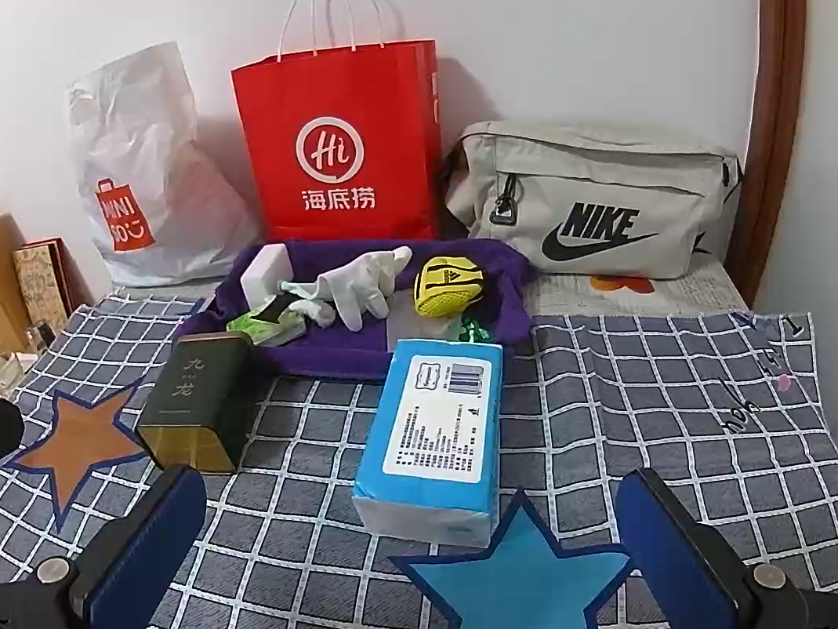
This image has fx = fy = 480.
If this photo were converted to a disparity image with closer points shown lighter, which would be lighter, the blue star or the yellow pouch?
the blue star
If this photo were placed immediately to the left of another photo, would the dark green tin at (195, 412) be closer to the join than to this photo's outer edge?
no
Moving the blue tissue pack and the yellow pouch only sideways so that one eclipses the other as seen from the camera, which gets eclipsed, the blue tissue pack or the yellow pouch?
the yellow pouch
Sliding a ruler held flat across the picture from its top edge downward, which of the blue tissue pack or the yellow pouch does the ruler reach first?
the yellow pouch
